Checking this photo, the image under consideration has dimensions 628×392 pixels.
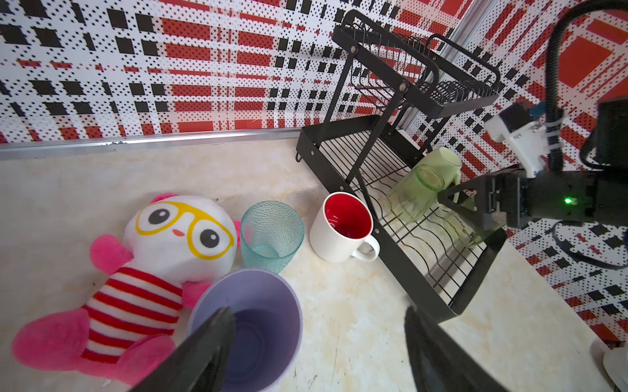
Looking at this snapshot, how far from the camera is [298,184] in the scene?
460 millimetres

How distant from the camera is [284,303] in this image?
208 millimetres

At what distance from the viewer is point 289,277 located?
0.338m

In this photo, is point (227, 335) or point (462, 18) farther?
point (462, 18)

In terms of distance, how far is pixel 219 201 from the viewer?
377 millimetres

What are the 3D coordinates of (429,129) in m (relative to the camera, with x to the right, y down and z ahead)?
(0.393, -0.212, 0.773)

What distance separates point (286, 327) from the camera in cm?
21.0

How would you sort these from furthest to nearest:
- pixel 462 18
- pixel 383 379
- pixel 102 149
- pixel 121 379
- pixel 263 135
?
pixel 462 18, pixel 263 135, pixel 102 149, pixel 383 379, pixel 121 379

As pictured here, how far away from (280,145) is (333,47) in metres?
0.241

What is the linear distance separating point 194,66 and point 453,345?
0.497 m

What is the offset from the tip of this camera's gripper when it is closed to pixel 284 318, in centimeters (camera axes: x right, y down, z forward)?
(-3.2, 6.3, 11.8)

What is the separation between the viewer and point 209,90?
0.443 meters

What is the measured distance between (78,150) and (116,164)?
0.195 ft

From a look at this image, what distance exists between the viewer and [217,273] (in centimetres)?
26.5

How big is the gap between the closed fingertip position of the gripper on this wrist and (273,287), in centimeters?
12.7

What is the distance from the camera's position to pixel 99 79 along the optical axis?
34.6 cm

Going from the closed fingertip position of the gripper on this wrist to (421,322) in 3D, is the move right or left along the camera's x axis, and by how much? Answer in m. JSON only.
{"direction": "right", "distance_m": 0.038}

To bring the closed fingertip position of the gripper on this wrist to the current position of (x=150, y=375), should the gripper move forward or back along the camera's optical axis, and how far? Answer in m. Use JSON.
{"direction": "back", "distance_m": 0.034}

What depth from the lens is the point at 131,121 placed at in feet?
1.357

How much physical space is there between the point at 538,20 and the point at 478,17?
0.423 ft

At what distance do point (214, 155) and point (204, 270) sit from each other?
0.247 m

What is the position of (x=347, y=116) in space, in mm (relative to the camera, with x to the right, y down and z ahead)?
(97, -229, 700)

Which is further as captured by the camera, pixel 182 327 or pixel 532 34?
pixel 532 34

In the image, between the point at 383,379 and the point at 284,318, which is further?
the point at 383,379

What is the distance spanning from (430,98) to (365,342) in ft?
1.046

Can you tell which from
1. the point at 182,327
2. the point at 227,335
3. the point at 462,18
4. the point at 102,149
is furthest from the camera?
the point at 462,18

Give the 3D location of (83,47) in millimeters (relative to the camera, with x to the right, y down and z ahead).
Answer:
(-333, -195, 312)
